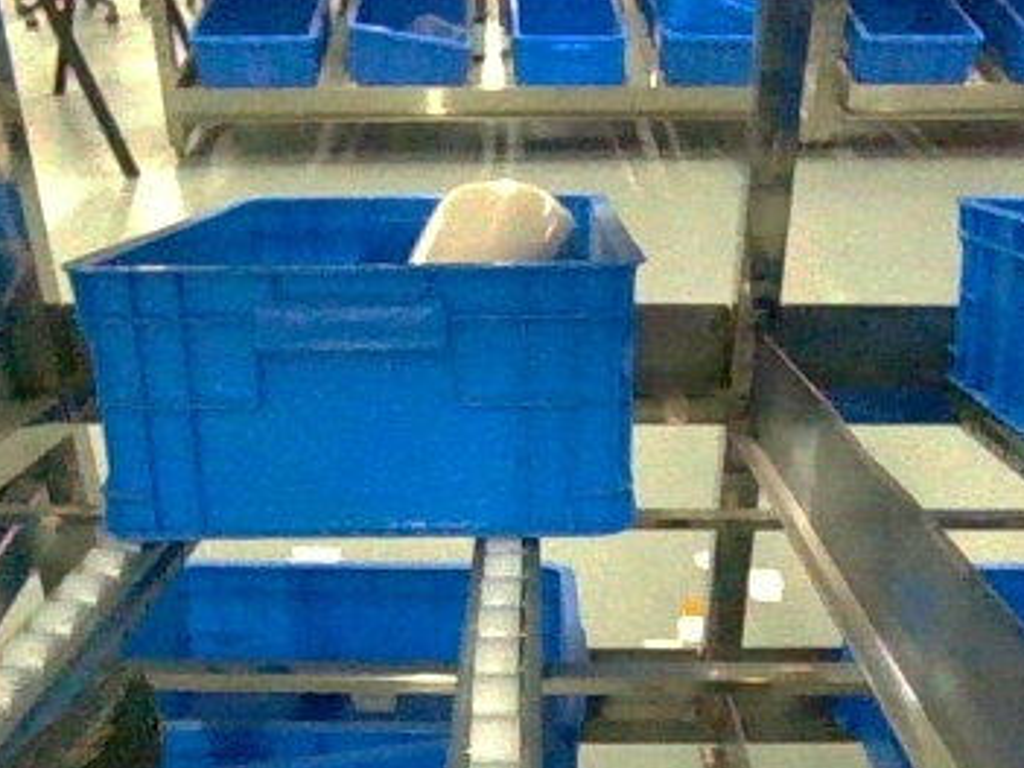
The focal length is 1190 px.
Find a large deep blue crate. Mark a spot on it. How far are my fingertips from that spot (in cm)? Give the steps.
Where the fingertips would meet: pixel (659, 714), depth ≈ 10.0 cm
Large deep blue crate: pixel (299, 381), depth ≈ 65.7 cm
Ahead = object depth - fingertip depth = 65.7 - 10.0 = 55.7 cm
Right of the fingertips ≈ -15.2 cm
Down from the fingertips ≈ -5.9 cm
Distance = √(ahead² + right² + down²) = √(55.7² + (-15.2)² + (-5.9)²) = 58.0 cm
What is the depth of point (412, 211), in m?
1.024
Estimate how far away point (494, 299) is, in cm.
64.5
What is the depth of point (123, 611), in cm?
66.3
